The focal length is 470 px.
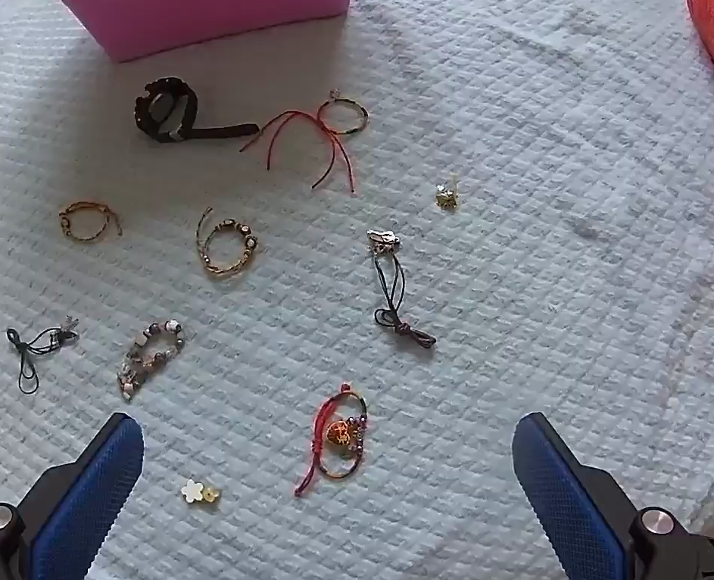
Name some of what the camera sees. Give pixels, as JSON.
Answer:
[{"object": "red charm bracelet", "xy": [338, 441]}]

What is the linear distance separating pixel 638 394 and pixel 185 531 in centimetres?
42.0

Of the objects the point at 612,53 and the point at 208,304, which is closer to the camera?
the point at 208,304

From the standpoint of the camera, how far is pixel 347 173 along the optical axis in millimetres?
423

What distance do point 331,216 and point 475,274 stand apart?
0.137 m

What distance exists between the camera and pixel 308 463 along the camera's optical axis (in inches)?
14.10

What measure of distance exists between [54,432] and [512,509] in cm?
42.3

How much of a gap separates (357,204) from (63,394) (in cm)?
33.2

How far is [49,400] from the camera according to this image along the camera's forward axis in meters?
0.371

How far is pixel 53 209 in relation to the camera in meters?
0.427

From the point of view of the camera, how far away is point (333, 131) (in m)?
0.433

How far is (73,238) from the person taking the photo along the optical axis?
416 millimetres

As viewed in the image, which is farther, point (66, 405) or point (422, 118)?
point (422, 118)

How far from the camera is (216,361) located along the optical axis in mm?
381

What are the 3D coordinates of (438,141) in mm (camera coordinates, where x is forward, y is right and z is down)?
(433, 80, -144)

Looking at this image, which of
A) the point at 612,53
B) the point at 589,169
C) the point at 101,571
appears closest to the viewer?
the point at 101,571

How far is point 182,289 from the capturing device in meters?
0.398

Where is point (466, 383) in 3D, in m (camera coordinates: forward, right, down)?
(0.374, 0.091, 0.077)
